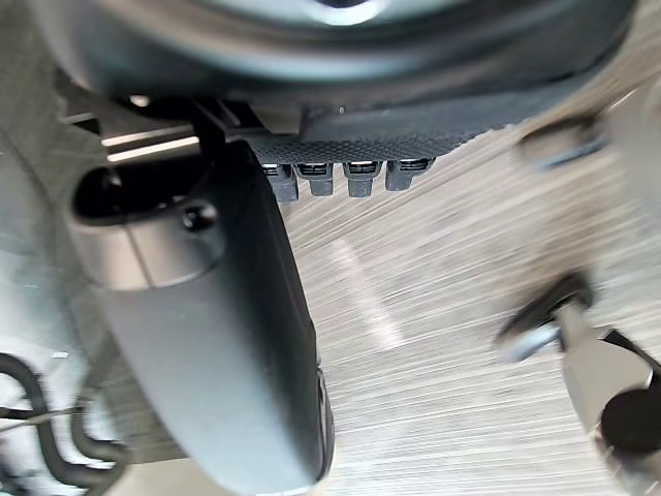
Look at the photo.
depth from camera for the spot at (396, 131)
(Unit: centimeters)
around 6.5 cm
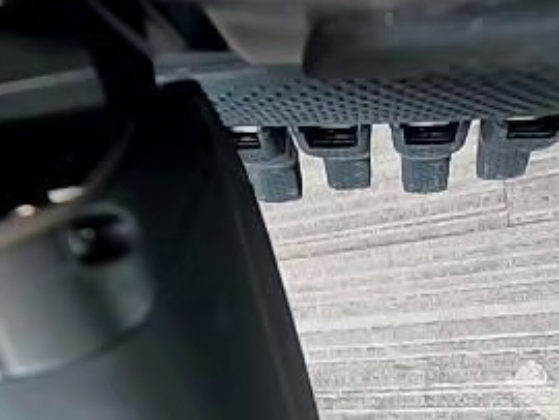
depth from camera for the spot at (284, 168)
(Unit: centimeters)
around 14.4 cm
